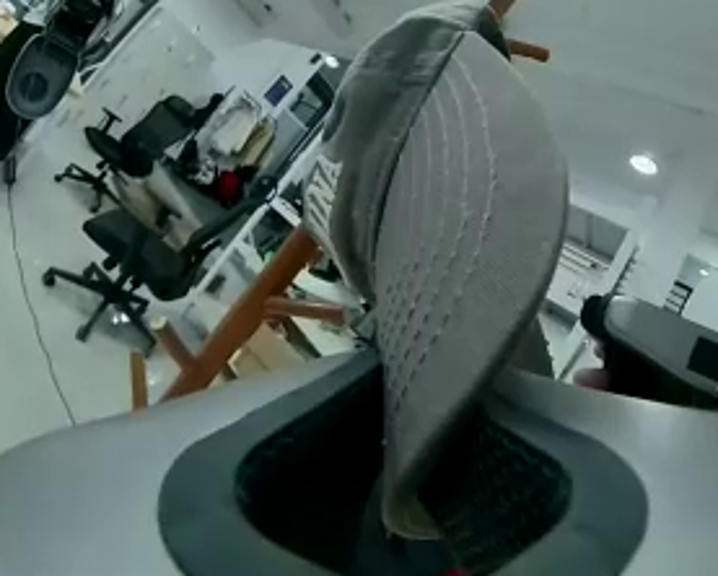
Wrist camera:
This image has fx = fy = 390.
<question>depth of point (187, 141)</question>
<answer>486.6 centimetres</answer>
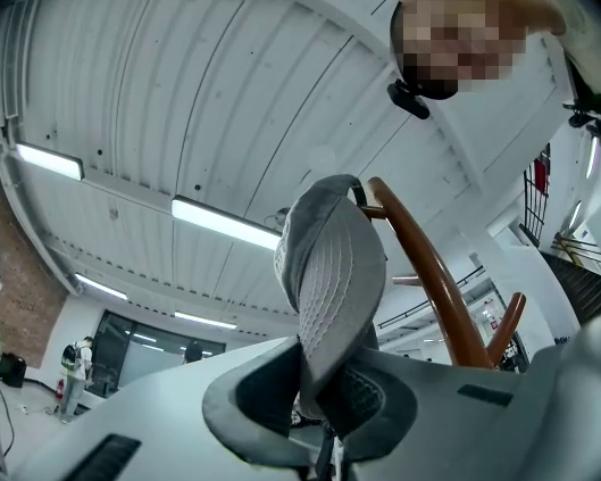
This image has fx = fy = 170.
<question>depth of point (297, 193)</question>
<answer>159.0 centimetres</answer>
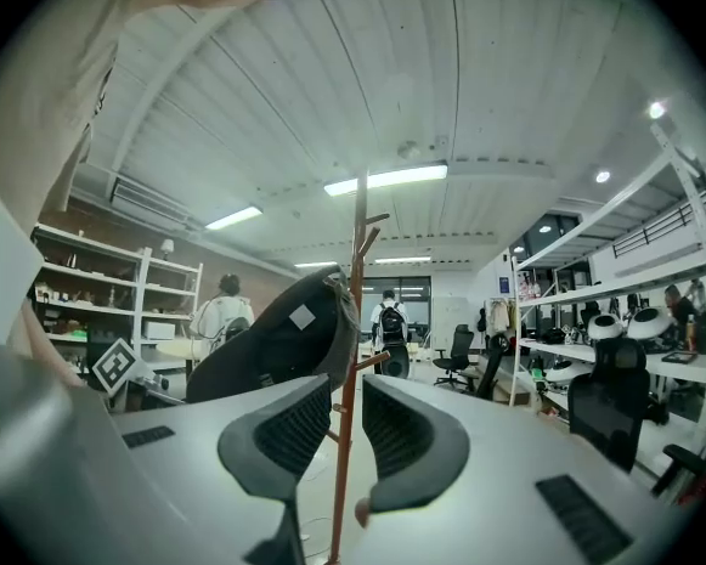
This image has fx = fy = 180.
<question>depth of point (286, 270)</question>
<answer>543.4 centimetres</answer>
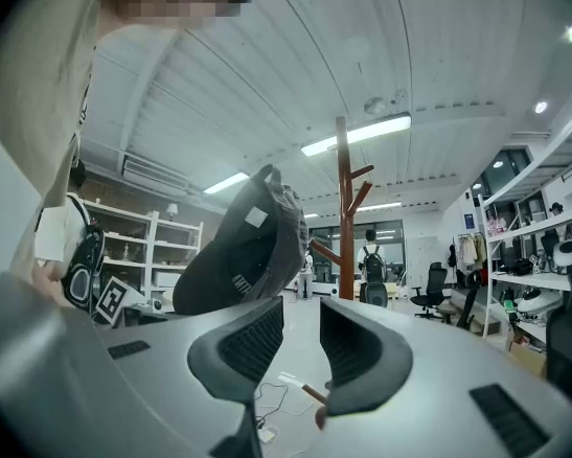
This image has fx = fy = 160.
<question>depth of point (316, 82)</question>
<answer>111.3 centimetres</answer>
